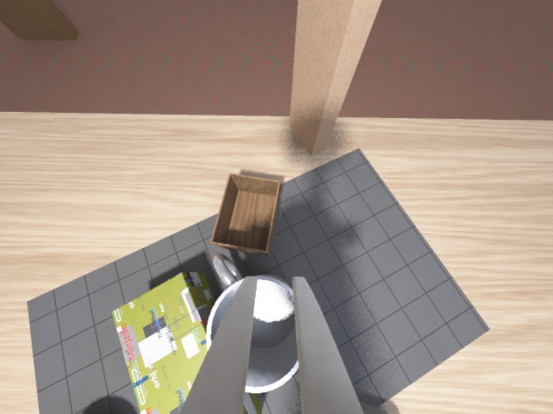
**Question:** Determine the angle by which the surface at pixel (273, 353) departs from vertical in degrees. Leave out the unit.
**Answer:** 0

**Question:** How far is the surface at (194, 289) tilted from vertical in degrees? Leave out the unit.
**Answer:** 0

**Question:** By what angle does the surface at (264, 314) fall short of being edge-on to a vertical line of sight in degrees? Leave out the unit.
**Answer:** 90

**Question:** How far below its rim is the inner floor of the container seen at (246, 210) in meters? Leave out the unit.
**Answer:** 0.048

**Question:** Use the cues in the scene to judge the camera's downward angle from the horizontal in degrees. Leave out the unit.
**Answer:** 73

